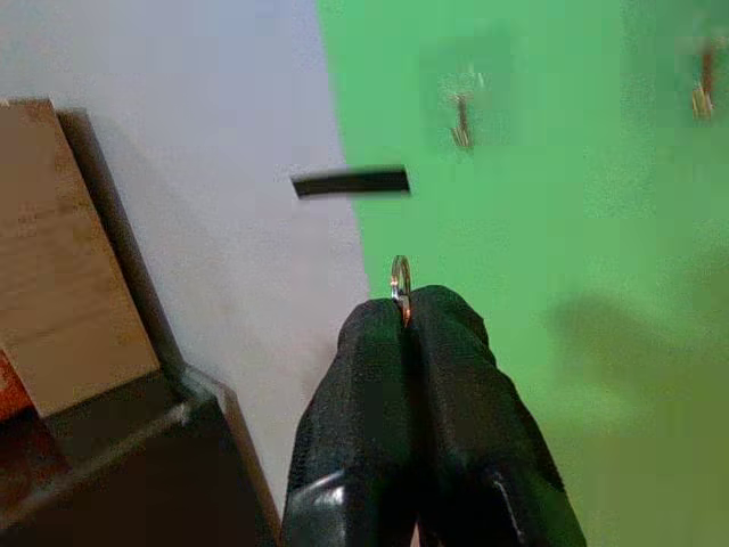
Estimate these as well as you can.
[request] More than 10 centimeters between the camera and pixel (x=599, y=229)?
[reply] yes
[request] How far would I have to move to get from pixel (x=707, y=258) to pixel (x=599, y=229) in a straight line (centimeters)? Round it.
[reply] Best guess: 4 centimeters.
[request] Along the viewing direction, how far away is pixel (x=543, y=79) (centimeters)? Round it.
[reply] Around 20 centimeters.
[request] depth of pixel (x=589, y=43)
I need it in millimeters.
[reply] Estimated at 183 millimeters.
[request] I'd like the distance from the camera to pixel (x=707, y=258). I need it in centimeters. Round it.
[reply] Looks like 18 centimeters.
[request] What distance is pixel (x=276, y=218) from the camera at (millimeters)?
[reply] That's 390 millimeters.
